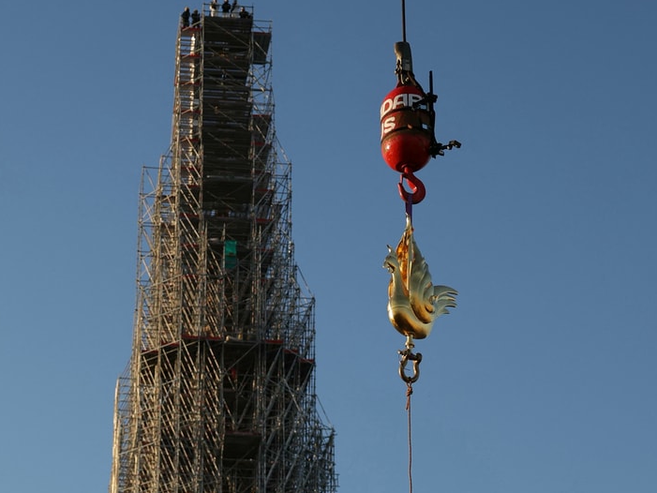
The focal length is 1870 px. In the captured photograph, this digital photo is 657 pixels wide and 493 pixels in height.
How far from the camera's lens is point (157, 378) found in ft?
260

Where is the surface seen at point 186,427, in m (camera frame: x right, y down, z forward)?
(-5.95, 7.63, 78.45)

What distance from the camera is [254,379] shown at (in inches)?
3136

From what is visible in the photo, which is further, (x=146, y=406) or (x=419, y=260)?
(x=146, y=406)

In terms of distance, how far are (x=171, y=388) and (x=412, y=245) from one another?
196 ft

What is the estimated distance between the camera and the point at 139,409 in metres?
79.5

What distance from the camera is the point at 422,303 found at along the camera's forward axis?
20.3m

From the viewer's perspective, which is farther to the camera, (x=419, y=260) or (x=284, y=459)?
(x=284, y=459)

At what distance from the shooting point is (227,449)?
78777 mm

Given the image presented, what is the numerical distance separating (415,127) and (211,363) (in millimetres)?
59816

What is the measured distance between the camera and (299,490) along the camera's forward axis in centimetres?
7831

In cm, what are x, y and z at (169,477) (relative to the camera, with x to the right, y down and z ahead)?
(-662, 960, 7750)

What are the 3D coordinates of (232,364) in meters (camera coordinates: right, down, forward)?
(-4.09, 5.04, 79.90)

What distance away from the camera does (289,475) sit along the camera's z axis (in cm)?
7787

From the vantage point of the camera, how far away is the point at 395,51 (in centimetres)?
2112

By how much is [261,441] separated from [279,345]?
4399mm

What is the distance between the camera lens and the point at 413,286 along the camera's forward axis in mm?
20338

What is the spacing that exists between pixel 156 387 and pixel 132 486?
169 inches

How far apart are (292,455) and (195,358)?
5869mm

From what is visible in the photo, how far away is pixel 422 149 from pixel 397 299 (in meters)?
1.76

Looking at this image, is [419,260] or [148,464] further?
[148,464]
